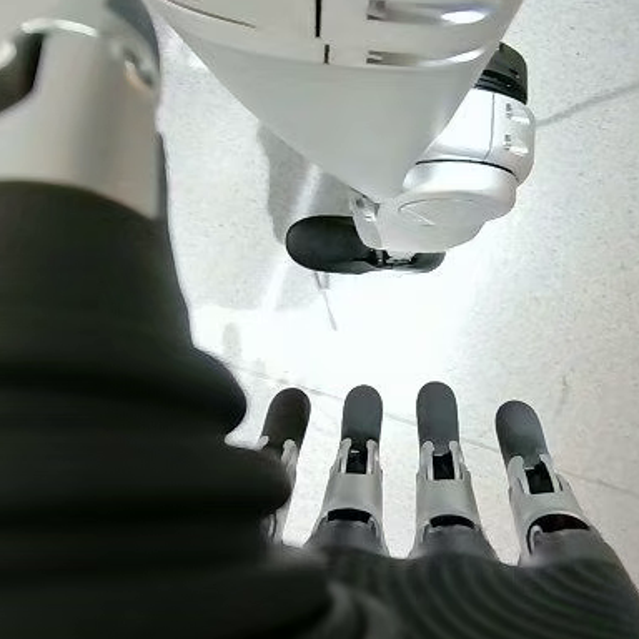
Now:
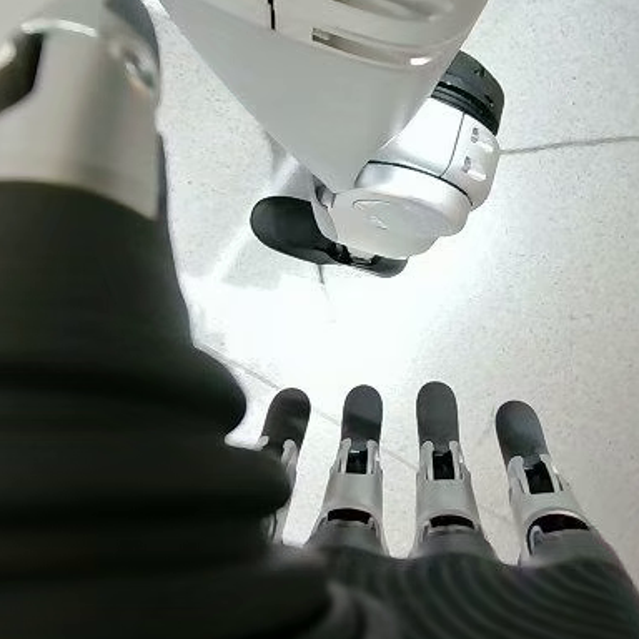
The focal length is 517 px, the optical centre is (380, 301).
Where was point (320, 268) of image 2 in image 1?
[358, 277]
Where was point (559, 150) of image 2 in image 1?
[574, 104]
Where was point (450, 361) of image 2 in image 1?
[509, 340]
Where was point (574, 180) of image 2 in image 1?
[596, 130]
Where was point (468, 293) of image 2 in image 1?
[513, 268]
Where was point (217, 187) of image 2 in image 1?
[249, 222]
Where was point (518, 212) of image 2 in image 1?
[545, 175]
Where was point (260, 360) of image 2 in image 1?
[327, 378]
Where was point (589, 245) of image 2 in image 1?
[625, 191]
